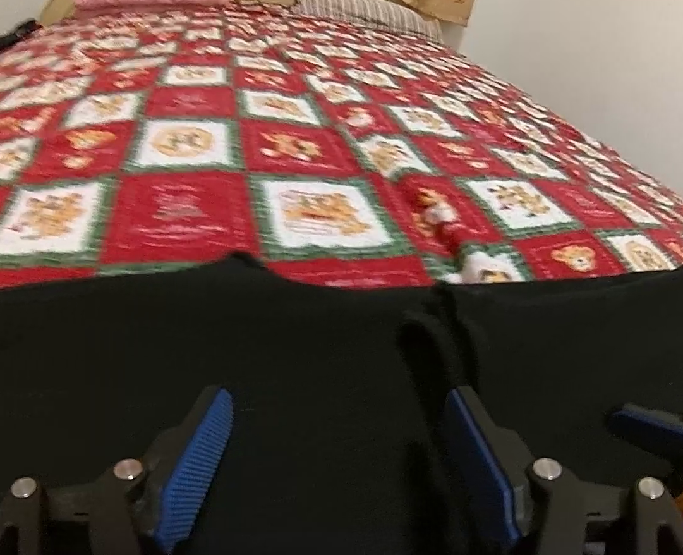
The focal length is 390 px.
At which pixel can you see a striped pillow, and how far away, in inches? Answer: <366, 11>, 48.8 inches
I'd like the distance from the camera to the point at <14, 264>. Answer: 6.3 inches
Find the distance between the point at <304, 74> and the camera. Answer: 19.1 inches
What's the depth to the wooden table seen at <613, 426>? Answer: no wooden table visible
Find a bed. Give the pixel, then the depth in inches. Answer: <335, 144>, 13.2 inches
